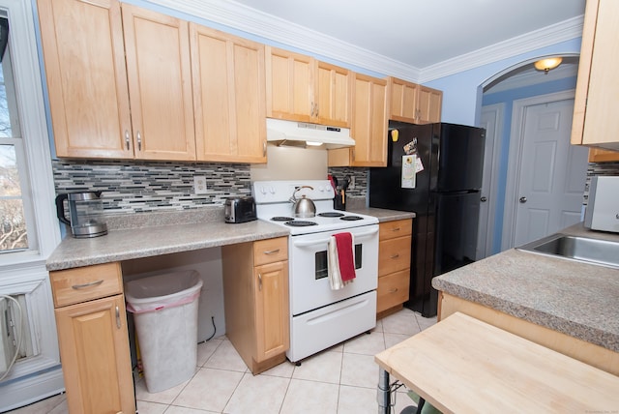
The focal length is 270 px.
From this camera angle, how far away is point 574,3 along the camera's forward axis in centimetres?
183

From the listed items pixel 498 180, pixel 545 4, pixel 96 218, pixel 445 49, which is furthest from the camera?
pixel 498 180

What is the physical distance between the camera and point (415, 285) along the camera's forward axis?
2.43m

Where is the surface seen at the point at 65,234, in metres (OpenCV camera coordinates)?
(-1.41, 0.16, 1.55)

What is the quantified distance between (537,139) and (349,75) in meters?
2.56

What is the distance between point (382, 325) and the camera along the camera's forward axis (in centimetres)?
226

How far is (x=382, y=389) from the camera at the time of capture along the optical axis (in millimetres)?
729

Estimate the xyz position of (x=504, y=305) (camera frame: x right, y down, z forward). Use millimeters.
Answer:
(555, 280, 766)

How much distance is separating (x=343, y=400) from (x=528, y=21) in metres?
2.99

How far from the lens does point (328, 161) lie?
98.3 inches

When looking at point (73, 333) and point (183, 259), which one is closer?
point (73, 333)

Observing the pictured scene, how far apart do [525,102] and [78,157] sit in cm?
432

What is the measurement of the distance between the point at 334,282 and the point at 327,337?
1.36ft

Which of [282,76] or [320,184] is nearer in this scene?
[282,76]

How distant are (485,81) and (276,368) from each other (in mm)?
3077

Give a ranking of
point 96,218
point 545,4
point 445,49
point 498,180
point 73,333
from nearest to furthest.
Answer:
point 73,333
point 96,218
point 545,4
point 445,49
point 498,180

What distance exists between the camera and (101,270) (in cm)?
117

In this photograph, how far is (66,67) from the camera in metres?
1.29

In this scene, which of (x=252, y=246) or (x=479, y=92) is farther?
(x=479, y=92)

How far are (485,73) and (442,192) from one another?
133 centimetres

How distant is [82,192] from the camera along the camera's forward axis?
4.54ft

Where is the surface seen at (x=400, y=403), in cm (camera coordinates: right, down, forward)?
(51, 110, 151)

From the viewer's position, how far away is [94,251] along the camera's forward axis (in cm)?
121
